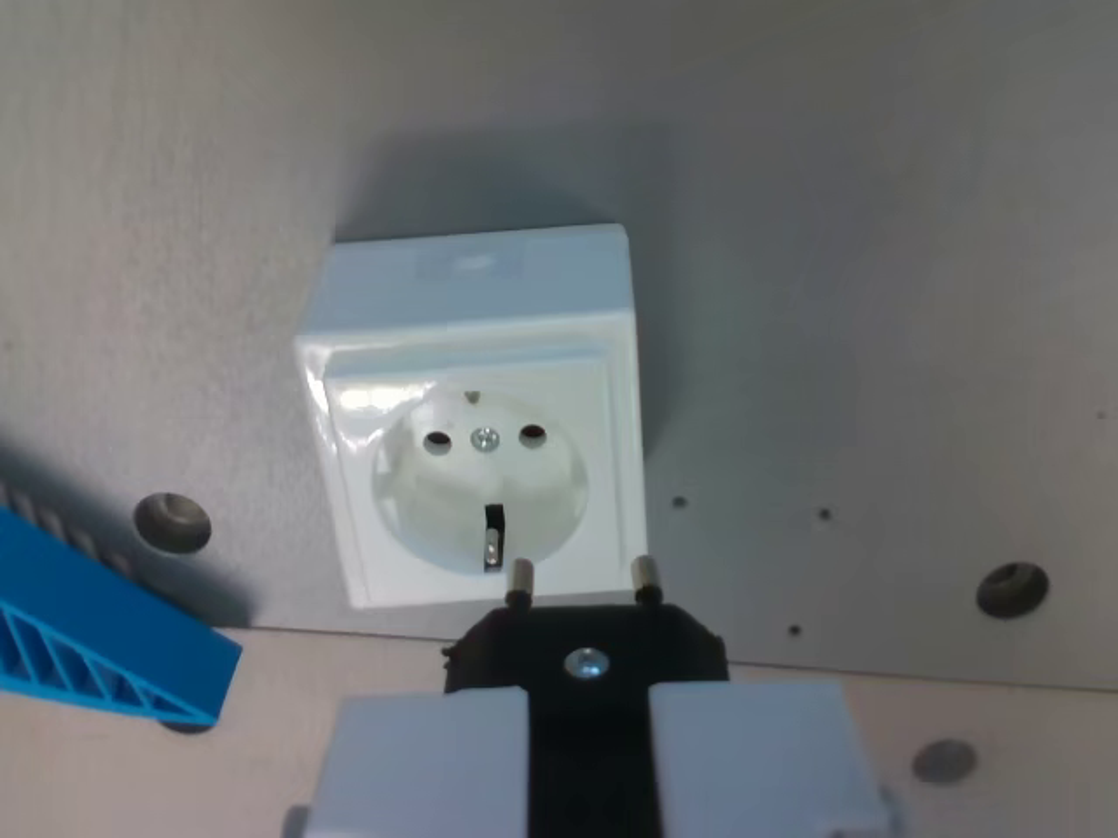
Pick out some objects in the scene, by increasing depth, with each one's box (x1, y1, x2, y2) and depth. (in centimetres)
white power socket: [295, 225, 646, 608]; 18.6 cm
blue plastic part: [0, 510, 241, 726]; 23.9 cm

